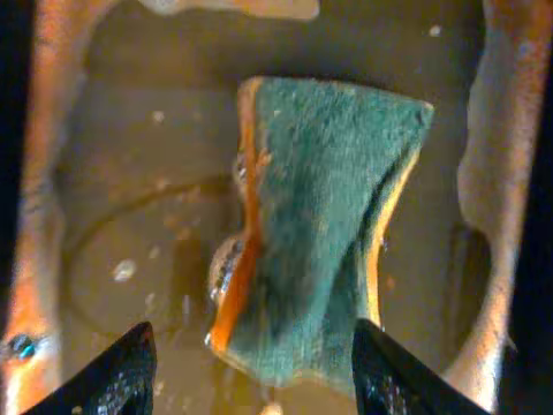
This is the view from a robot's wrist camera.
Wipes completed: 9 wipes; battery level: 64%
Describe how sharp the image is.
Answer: The image is blurry, with little fine detail visible.
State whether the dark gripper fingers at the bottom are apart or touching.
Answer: Apart
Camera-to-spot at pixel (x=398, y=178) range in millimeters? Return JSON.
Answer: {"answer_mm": 128}
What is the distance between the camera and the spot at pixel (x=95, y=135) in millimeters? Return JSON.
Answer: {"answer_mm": 131}
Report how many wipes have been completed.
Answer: 9 wipes have been completed.
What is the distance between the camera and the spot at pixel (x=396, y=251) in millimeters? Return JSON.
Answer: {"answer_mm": 140}
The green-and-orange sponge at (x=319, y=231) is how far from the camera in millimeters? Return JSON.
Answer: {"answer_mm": 123}
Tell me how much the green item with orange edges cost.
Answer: I can't tell what it cost from the photo.
